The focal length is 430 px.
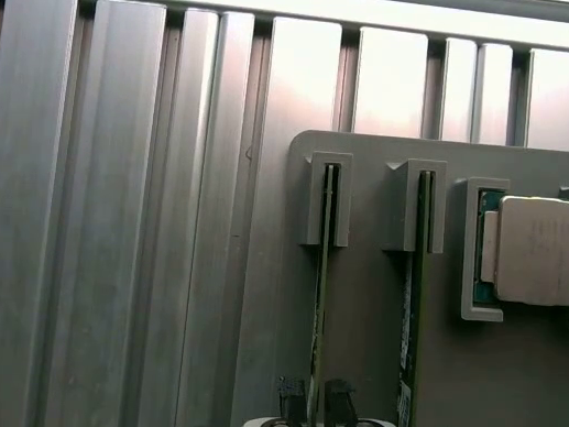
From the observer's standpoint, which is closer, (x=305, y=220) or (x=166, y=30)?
(x=305, y=220)

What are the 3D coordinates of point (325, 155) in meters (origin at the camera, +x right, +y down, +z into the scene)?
(0.016, -0.022, 0.165)

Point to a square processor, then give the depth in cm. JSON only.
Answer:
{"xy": [542, 249], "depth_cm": 17.0}

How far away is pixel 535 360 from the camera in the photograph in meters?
0.180

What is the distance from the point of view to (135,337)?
18.6cm

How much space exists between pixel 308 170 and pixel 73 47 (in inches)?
4.73

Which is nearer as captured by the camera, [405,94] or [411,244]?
[411,244]

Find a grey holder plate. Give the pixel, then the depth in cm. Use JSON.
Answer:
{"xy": [372, 334], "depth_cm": 18.0}

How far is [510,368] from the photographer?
17.9cm

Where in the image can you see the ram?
[320, 280]

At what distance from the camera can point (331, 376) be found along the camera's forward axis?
17.8 centimetres

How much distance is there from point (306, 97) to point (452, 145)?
0.222 ft

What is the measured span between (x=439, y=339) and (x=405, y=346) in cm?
1.8

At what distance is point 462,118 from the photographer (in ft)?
0.639

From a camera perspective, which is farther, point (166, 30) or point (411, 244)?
point (166, 30)

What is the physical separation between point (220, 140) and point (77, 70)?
2.81 inches

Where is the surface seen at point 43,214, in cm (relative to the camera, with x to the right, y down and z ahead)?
(-10.4, 0.0, 18.8)

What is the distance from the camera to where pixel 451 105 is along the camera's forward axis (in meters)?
0.195

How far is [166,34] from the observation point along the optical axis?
19.8cm

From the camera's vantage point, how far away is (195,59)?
195 millimetres
